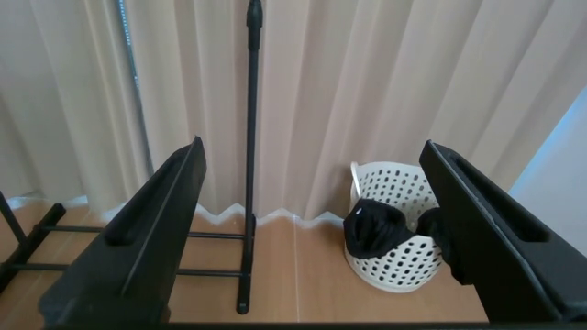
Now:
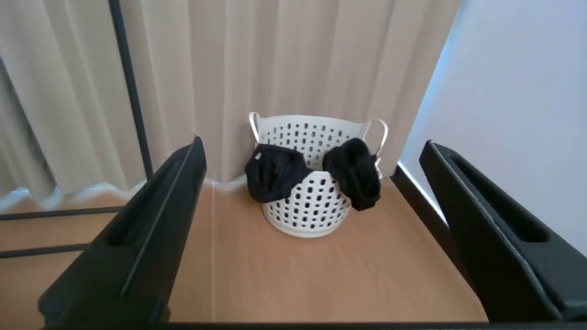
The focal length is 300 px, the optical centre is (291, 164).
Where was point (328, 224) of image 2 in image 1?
[417, 282]
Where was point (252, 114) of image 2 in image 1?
[353, 164]
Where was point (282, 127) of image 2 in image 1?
[373, 173]
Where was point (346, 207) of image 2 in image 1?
[438, 268]
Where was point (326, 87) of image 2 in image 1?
[427, 139]
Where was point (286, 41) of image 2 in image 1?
[396, 94]
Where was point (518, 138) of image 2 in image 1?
out of view
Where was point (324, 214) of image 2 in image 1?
[415, 274]
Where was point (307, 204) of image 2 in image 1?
[400, 263]
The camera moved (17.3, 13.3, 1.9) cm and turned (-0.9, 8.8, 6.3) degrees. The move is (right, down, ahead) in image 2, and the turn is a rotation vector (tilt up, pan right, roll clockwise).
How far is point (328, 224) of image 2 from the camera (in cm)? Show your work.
Match in image 1: (417, 282)
Lens distortion: small
With the camera's turn undone = (417, 282) rotated by (0.9, -8.8, -6.3) degrees = (376, 259)
Shift in x = 376 - 328 = 48 px
Pixels from centre = 376 - 291 = 85 px
Depth = (focal length × move right - pixels from centre × move ahead) / shift = (300 × 17.3 - 85 × 1.9) / 48 = (5190 - 161.5) / 48 = 5028.5 / 48 = 104.8 cm
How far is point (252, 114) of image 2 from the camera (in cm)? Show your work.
Match in image 1: (353, 164)
Lens distortion: small
With the camera's turn undone = (353, 164) rotated by (0.9, -8.8, -6.3) degrees = (306, 155)
Shift in x = 306 - 252 = 54 px
Pixels from centre = 306 - 291 = 15 px
Depth = (focal length × move right - pixels from centre × move ahead) / shift = (300 × 17.3 - 15 × 1.9) / 54 = (5190 - 28.5) / 54 = 5161.5 / 54 = 95.6 cm
